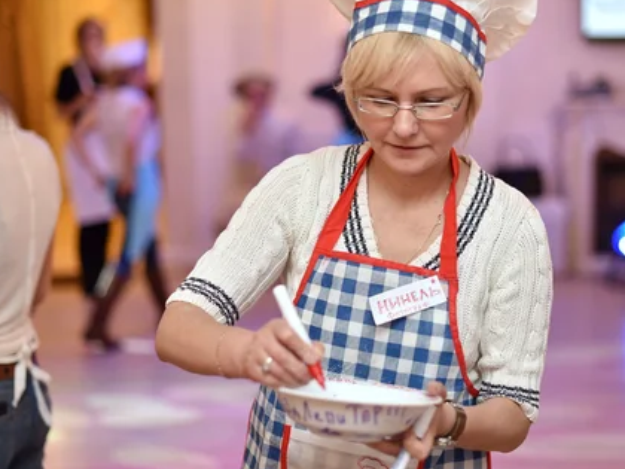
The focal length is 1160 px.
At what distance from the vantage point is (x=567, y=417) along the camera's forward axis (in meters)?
4.54

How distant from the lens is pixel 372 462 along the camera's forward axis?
1.53 m

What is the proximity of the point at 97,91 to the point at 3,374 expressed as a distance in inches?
159

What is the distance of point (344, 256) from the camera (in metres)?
1.52

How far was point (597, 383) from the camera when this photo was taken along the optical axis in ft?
16.7

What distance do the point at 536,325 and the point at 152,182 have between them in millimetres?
4554

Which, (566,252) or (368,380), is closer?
(368,380)

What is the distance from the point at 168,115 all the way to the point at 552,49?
9.70 feet

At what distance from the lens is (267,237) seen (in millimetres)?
1541

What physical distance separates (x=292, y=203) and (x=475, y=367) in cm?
33

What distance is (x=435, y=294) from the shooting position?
1.47 metres

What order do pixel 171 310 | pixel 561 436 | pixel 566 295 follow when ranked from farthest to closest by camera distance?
pixel 566 295, pixel 561 436, pixel 171 310

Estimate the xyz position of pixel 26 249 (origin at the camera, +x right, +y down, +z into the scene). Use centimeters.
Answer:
(-54, 3, 221)

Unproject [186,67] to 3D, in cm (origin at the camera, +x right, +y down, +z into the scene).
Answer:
(-96, -127, 887)

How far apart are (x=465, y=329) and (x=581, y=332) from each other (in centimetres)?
500

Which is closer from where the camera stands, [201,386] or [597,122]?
[201,386]

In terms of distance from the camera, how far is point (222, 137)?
884cm

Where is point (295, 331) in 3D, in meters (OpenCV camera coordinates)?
(-0.02, 0.11, 1.27)

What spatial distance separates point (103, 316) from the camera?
5.90 metres

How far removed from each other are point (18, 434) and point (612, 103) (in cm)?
687

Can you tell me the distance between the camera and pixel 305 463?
1.54 metres

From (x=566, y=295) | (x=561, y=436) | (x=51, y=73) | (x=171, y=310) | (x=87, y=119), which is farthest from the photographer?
(x=51, y=73)

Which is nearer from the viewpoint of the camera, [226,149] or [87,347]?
[87,347]
